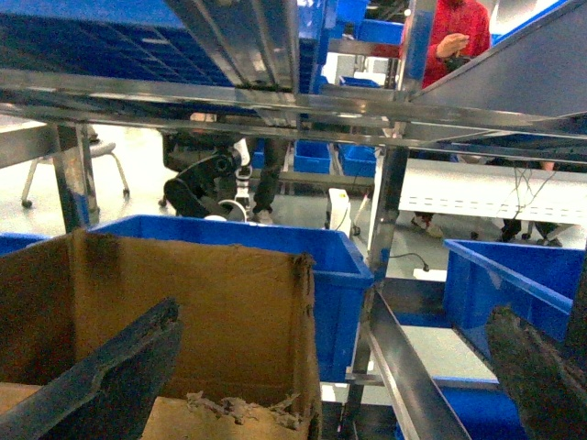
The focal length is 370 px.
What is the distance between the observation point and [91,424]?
2.51 inches

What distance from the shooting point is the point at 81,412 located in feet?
0.20

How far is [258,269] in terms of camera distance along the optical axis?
1.577ft

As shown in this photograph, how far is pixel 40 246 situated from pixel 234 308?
24.5cm

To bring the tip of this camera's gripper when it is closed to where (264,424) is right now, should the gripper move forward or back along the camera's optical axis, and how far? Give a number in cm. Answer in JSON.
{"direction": "forward", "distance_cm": 6.8}

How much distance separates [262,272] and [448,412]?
0.898 ft

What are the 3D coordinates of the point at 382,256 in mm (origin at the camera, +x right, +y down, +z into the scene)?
(189, 66, 825)

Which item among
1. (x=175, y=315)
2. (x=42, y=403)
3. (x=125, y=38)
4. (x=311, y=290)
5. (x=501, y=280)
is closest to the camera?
(x=42, y=403)

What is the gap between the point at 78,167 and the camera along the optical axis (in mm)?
819

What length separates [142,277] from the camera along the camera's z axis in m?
0.50

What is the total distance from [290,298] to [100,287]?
0.26 metres

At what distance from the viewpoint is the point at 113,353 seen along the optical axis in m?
0.07

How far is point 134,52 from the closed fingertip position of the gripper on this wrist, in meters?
0.33

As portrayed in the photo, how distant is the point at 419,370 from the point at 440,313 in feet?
1.24

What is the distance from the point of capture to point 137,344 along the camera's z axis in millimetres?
78

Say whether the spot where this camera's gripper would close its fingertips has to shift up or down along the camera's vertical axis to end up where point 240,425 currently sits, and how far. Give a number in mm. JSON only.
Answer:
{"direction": "down", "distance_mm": 70}

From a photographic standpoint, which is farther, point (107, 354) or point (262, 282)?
point (262, 282)

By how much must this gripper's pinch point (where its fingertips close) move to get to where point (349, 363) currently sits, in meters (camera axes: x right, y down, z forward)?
(0.068, 0.182, 0.447)

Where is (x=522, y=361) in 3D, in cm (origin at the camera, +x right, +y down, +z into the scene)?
(5.2, 3.1, 8.4)

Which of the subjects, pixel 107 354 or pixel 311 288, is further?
pixel 311 288

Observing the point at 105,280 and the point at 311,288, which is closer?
the point at 311,288

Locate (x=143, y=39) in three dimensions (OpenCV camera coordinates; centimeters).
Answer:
(-12.6, -15.2, 29.8)

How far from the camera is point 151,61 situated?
35.9 cm

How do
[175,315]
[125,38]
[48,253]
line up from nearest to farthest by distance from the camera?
1. [175,315]
2. [125,38]
3. [48,253]

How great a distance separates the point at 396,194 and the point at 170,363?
29.57 inches

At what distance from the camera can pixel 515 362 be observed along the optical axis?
86mm

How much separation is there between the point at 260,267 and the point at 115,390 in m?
0.41
